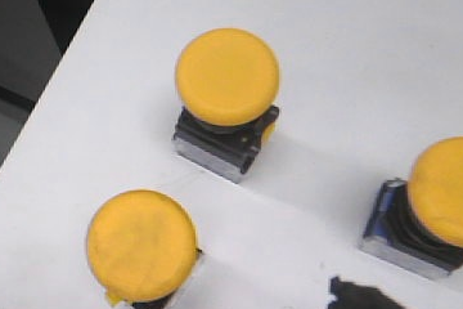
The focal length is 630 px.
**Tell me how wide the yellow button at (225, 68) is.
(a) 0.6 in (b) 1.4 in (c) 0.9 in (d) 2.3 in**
b

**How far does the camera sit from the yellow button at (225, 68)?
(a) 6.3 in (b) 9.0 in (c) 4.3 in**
b

